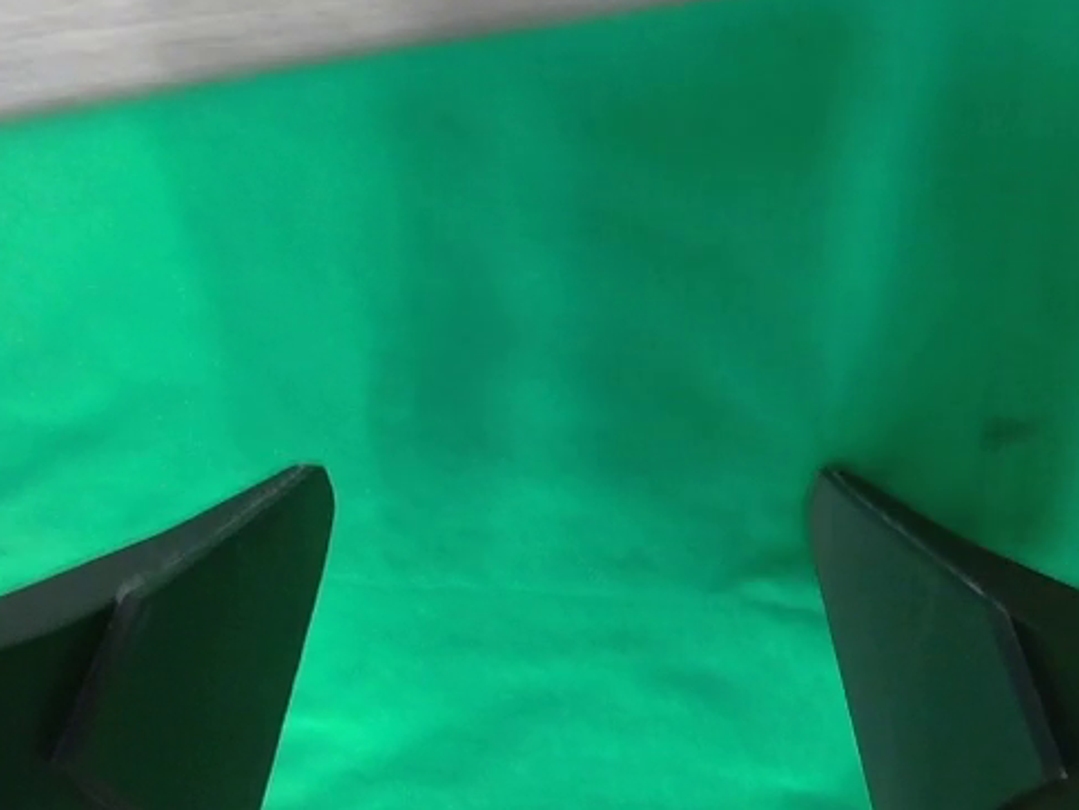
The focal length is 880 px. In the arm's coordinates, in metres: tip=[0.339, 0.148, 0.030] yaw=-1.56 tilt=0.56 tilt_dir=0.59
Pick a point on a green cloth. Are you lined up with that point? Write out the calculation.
Green cloth: at (569, 286)
Where the gripper would land: (596, 445)
Offset right in the image ≈ -0.005 m
Offset up in the image ≈ 0.031 m
Image right, in the arm's axes = (cos(yaw), sin(yaw)) = (cos(-1.56), sin(-1.56)) = (0.011, -1.000)
Image up, in the arm's axes = (-sin(yaw), cos(yaw)) = (1.000, 0.011)
Move = offset right * image right + offset up * image up = -0.005 * (0.011, -1.000) + 0.031 * (1.000, 0.011) = (0.031, 0.005) m
Target = tip + move = (0.339, 0.148) + (0.031, 0.005) = (0.370, 0.153) m
Distance to move = sqrt(0.031^2 + 0.005^2) = 0.031 m
Lined up (within 0.02 m)? 0.031 >= 0.02, so no
